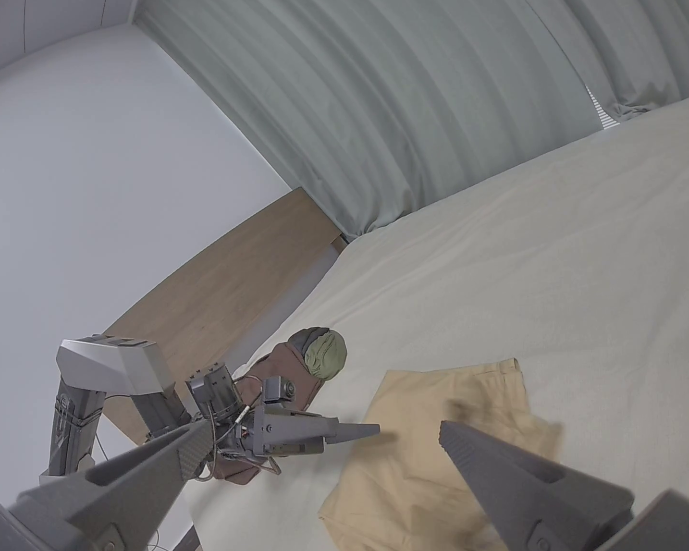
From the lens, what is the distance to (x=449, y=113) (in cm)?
93.0

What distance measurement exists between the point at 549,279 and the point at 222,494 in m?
0.750

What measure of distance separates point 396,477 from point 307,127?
148.9 centimetres

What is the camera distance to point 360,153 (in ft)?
4.047

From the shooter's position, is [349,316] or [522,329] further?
[349,316]

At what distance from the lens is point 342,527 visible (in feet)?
0.646

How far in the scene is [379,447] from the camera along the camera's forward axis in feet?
0.898

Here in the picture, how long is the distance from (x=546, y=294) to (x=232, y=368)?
107.6 cm

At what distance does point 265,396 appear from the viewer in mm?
265

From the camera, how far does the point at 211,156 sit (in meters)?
1.242

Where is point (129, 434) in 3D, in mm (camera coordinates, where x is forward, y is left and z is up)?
(586, 769, -556)

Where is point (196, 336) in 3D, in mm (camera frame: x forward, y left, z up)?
(878, 593, -237)

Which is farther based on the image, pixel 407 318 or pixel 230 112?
pixel 230 112

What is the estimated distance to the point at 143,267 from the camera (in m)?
0.872

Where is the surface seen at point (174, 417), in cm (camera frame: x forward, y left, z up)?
(23.7, 21.0, -17.3)

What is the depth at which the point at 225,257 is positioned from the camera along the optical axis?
3.507 ft

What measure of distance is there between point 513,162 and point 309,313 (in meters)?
1.078

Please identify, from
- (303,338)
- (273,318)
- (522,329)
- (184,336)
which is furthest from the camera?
(273,318)

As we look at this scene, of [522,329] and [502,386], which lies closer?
[502,386]

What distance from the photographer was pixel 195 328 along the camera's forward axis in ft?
2.907

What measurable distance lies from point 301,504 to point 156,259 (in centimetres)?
108.1

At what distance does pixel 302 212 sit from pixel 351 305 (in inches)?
33.71

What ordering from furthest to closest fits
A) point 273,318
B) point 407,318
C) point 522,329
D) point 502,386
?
1. point 273,318
2. point 407,318
3. point 522,329
4. point 502,386
